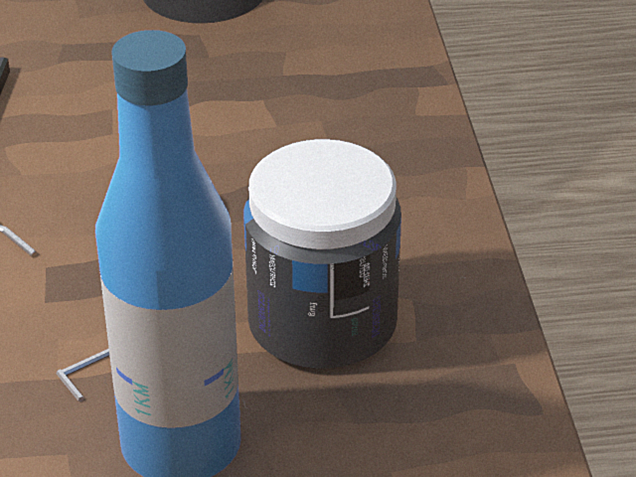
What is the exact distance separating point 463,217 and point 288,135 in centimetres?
13.0

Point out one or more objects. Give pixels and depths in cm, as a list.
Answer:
- bottle (167, 275): 69.9 cm

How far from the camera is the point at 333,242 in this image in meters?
0.79

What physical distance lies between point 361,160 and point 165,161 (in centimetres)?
16.8

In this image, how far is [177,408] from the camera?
0.75 m

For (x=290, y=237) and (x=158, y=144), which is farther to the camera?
(x=290, y=237)

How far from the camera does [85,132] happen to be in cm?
100.5

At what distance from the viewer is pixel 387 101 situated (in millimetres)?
1029

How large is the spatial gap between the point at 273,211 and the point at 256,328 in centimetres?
8.3

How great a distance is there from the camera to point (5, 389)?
32.88 inches

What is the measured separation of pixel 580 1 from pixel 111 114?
144.7 centimetres

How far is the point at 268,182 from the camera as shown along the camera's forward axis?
80.9 cm

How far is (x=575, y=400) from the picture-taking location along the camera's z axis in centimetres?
173.5

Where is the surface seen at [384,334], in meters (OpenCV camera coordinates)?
(0.034, 0.050, 0.844)

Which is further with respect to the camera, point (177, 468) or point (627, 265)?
point (627, 265)

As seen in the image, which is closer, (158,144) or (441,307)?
(158,144)

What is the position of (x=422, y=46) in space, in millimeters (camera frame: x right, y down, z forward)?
(70, -128, 1078)

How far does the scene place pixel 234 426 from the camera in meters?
0.79
